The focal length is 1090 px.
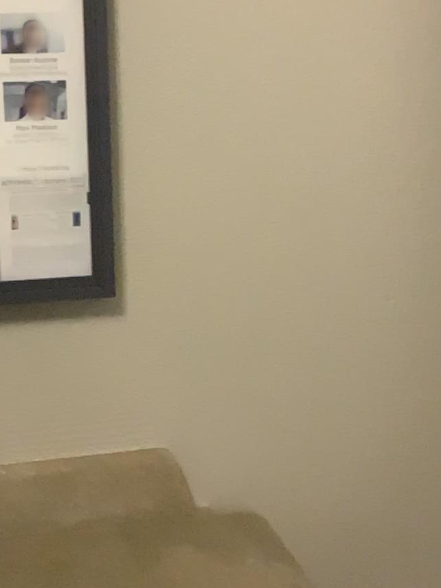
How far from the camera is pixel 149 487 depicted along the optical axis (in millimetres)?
2527

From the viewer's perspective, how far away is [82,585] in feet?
7.27

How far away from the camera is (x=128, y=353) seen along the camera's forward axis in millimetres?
2510

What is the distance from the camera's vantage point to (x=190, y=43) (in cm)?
241

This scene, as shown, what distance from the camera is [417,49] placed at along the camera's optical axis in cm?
254

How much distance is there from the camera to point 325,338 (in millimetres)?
2615

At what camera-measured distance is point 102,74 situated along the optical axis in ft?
7.78

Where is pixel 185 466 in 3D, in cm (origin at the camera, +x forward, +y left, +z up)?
(259, 8, -40)

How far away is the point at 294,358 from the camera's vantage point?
8.55 feet

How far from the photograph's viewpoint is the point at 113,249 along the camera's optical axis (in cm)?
246
